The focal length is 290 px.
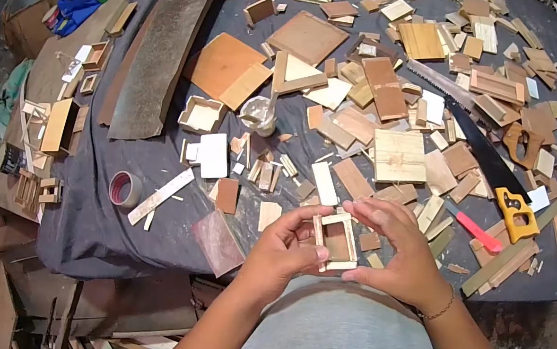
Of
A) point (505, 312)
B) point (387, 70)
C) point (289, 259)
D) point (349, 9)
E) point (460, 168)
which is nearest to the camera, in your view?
point (289, 259)

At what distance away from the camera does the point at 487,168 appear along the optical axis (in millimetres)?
582

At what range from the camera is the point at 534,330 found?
99.9 centimetres

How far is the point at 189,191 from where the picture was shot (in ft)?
2.202

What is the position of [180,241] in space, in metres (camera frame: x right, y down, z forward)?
(-0.235, 0.146, 0.640)

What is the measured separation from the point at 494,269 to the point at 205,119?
2.553ft

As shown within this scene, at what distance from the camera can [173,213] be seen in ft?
2.183

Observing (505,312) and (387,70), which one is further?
(505,312)

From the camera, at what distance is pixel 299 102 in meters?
0.692

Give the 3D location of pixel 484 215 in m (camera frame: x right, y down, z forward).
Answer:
(0.484, 0.090, 0.561)

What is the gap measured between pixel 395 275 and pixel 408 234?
0.157 ft

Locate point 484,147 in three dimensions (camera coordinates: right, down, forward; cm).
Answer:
(50.6, -8.4, 59.3)

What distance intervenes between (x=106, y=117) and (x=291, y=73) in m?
0.546

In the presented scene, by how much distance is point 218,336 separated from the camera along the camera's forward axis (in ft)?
0.998

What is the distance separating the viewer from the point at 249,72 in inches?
27.93

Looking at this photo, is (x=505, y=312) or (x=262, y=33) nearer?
(x=262, y=33)

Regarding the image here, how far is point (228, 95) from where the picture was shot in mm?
694

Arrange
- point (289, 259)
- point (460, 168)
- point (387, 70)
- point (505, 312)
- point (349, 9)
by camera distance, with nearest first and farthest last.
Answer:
point (289, 259)
point (460, 168)
point (387, 70)
point (349, 9)
point (505, 312)

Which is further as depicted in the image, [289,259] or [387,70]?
[387,70]

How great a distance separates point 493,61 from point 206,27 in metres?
0.862

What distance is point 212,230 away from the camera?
0.614 meters

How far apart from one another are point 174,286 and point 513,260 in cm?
120.5

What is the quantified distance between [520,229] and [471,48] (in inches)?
21.04
